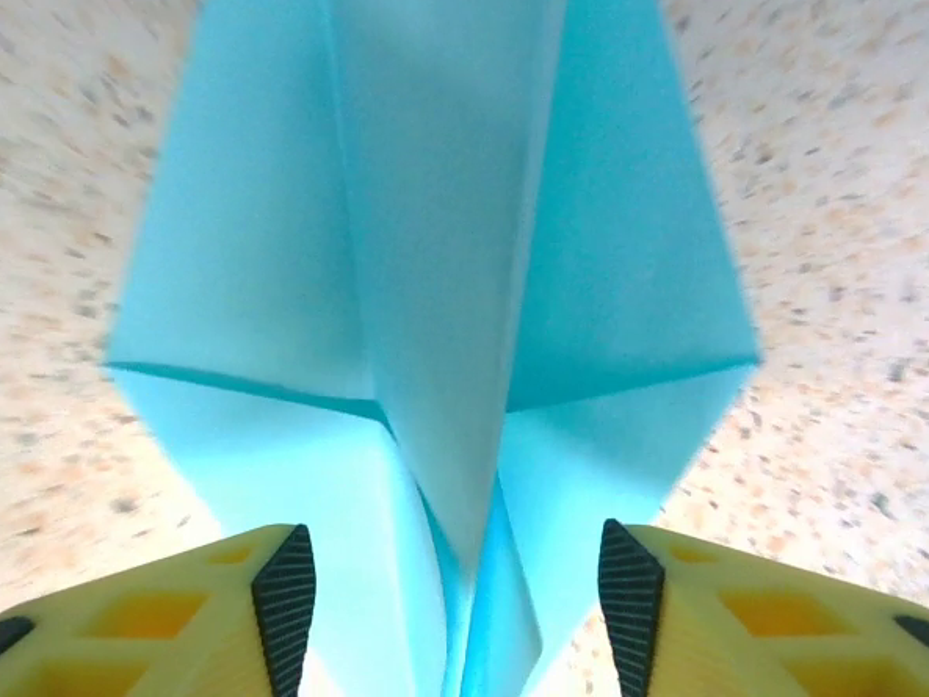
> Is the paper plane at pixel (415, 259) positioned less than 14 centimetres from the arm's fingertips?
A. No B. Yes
B
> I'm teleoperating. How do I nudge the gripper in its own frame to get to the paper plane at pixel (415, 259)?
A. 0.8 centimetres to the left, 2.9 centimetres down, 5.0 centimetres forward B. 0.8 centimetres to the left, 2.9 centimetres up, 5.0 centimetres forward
B
